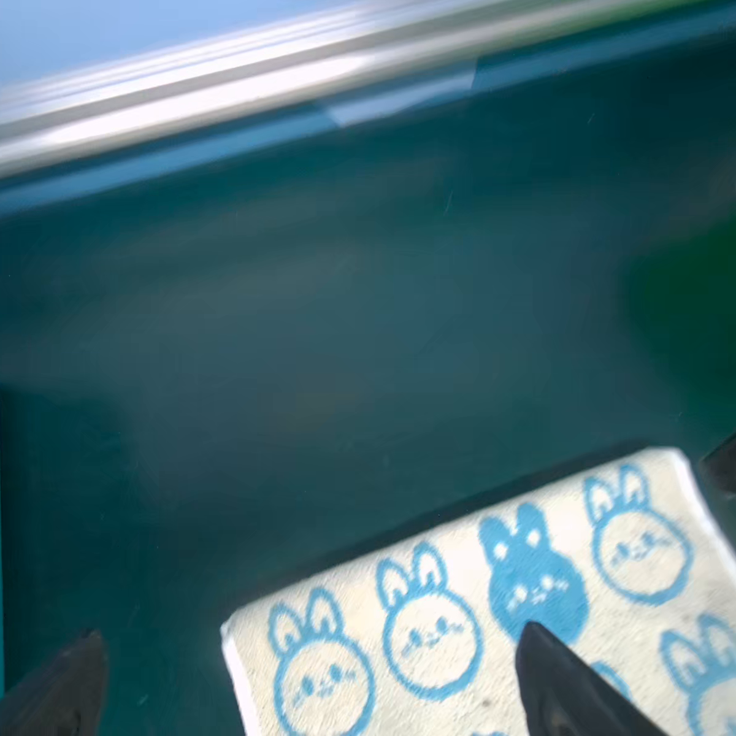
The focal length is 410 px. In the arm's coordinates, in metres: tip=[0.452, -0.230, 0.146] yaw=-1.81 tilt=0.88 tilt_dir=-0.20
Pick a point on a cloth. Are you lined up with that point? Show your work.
Cloth: at (379, 647)
Spot straight below the gripper: (318, 592)
Error right in the picture ≈ 0.029 m
Error up in the picture ≈ -0.024 m
Picture right, in the arm's axes = (cos(yaw), sin(yaw)) = (cos(-1.81), sin(-1.81)) = (-0.237, -0.972)
Picture up, in the arm's axes = (-sin(yaw), cos(yaw)) = (0.972, -0.237)
Move = error right × picture right + error up × picture up = 0.029 × (-0.237, -0.972) + (-0.024) × (0.972, -0.237) = (-0.030, -0.023) m
New position = tip + move = (0.452, -0.230) + (-0.030, -0.023) = (0.422, -0.253) m
Length of the move = √((-0.030)² + (-0.023)²) = 0.038 m
Lined up (within 0.02 m)? 0.038 ≥ 0.02, so no
